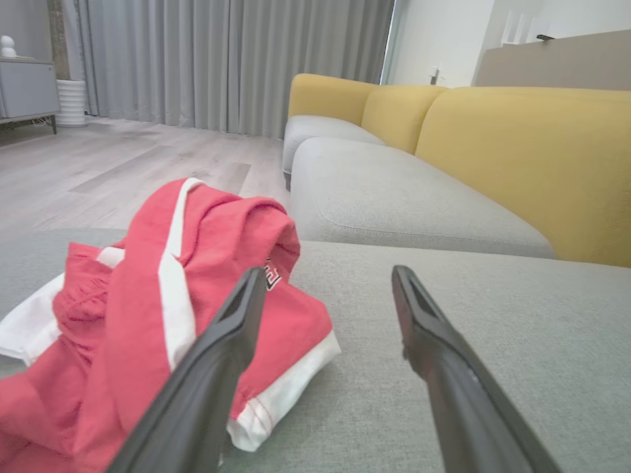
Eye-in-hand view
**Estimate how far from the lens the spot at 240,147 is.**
2838 mm.

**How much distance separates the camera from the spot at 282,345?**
189 mm.

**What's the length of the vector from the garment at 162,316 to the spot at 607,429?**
299 mm.

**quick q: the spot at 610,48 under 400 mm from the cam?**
No.

